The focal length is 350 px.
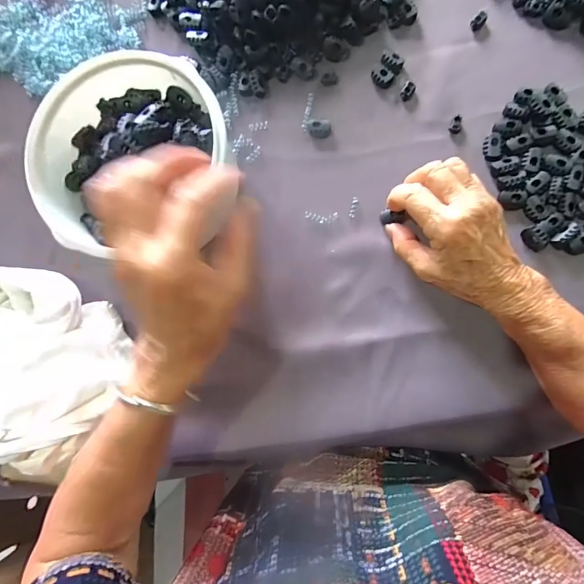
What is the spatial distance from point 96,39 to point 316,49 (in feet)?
0.74

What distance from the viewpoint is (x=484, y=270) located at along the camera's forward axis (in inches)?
9.76

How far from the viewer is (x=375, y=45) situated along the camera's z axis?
0.34 meters

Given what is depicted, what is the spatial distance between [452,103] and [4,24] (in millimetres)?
472

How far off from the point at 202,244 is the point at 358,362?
0.18 metres

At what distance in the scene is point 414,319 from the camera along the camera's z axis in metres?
0.30

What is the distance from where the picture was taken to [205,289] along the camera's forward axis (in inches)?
8.18

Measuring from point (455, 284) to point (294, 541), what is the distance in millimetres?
226

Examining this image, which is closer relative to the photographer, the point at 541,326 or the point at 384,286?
the point at 541,326

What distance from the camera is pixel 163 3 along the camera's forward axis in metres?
0.37

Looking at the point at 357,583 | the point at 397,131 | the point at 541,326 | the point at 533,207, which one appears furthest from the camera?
the point at 397,131

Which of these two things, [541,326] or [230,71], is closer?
[541,326]

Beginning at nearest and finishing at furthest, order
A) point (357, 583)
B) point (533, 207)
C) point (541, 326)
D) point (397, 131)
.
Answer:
point (357, 583), point (541, 326), point (533, 207), point (397, 131)

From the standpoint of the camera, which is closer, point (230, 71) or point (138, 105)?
point (138, 105)

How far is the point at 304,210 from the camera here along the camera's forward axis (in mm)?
329

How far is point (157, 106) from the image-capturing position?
297 millimetres

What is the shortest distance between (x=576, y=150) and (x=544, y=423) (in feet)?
0.86

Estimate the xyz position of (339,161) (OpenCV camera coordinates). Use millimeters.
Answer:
(47, -124, 332)

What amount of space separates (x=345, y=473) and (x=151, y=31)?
1.597 ft

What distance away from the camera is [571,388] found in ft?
0.80

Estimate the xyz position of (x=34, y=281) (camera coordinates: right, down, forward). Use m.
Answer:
(-0.240, -0.009, 0.346)

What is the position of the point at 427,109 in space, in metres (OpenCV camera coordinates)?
(0.128, -0.170, 0.321)

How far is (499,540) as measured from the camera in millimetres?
220
